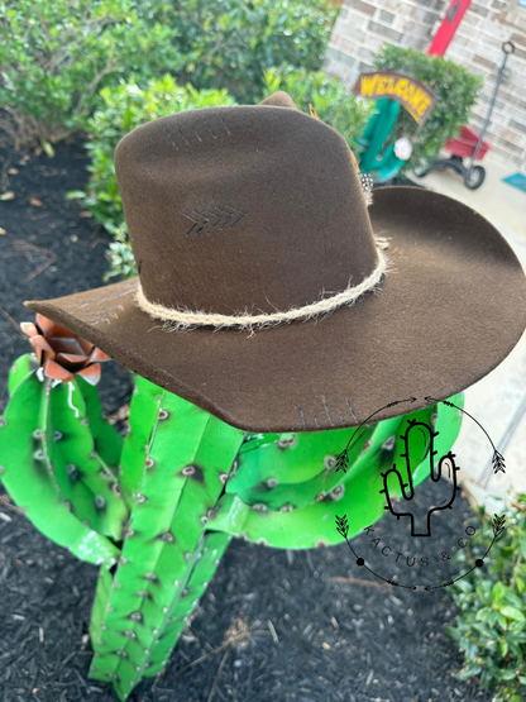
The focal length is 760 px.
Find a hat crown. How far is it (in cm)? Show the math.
Location: (244, 208)
Endpoints: (120, 187), (371, 233)
Size in the image = sqrt((371 - 120)^2 + (233 - 187)^2) = 255 px
Physical size: about 18.0 cm
Distance = focal length * physical size / size in the image = 760 * 18.0 / 255 = 53.6 cm
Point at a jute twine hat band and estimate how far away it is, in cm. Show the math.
Location: (264, 318)
Endpoints: (153, 318), (378, 285)
Size in the image = sqrt((378 - 153)^2 + (318 - 285)^2) = 227 px
Physical size: about 16.5 cm
Distance = focal length * physical size / size in the image = 760 * 16.5 / 227 = 55.2 cm
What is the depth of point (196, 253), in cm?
53.7
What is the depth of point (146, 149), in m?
0.540
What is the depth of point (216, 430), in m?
0.605
